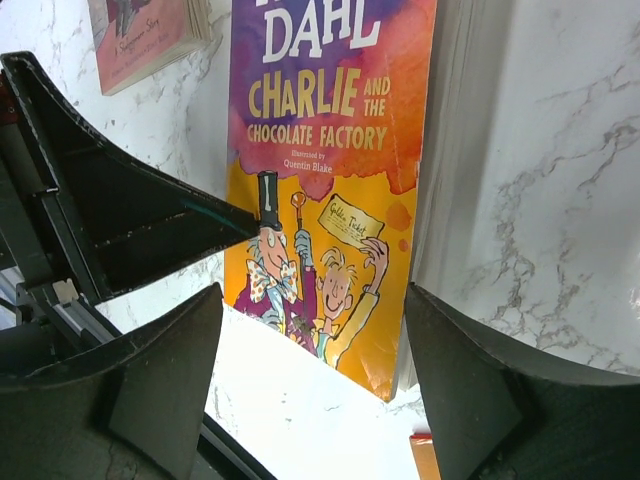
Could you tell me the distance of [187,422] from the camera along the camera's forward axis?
10.8cm

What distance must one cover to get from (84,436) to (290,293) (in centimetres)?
14.0

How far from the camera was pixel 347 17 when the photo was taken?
155 mm

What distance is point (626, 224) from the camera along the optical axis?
0.13 metres

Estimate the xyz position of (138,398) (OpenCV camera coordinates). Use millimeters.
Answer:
(-37, 32, 79)

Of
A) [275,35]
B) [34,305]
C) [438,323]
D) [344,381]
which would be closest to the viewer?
[438,323]

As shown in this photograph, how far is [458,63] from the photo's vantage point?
6.19 inches

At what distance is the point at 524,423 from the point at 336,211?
0.12 m

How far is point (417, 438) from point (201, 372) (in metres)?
0.12

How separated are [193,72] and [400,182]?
0.17 meters

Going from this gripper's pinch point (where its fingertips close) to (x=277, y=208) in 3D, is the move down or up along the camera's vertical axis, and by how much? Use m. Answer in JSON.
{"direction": "up", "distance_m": 0.037}

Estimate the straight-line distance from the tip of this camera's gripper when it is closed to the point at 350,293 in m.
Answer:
0.03

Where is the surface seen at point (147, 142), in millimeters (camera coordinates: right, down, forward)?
(-128, -74, 291)

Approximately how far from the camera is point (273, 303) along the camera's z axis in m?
0.21

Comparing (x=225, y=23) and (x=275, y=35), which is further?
(x=225, y=23)

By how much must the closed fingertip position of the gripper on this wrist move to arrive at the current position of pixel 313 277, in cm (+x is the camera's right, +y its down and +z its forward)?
(0.0, -0.4, 3.7)

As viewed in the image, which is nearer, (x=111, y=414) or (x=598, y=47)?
(x=111, y=414)

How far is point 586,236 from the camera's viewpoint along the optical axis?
0.14 metres

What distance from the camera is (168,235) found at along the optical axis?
0.604ft

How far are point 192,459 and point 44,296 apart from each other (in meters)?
0.09

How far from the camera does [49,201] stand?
5.88 inches

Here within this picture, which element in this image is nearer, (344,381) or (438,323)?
(438,323)

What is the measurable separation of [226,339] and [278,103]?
16.3cm

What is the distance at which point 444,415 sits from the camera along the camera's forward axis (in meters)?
0.10

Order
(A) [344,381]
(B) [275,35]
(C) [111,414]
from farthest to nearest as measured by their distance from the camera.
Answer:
1. (A) [344,381]
2. (B) [275,35]
3. (C) [111,414]

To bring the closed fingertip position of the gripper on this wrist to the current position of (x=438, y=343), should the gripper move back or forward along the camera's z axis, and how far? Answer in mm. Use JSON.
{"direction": "back", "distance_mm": 42}

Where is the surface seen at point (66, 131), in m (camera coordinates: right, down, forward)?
(-0.100, -0.044, 0.154)
